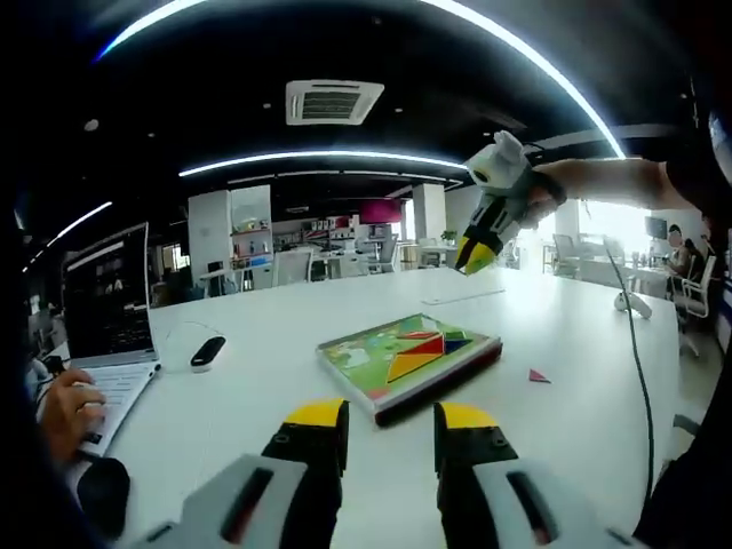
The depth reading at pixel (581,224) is 3.1 m.
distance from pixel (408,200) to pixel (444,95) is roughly 3.8 m
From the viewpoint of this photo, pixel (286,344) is 0.4 m away.
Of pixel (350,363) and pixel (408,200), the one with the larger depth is pixel (408,200).
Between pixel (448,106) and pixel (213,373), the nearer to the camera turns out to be pixel (213,373).
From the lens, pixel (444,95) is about 2.0 m away.
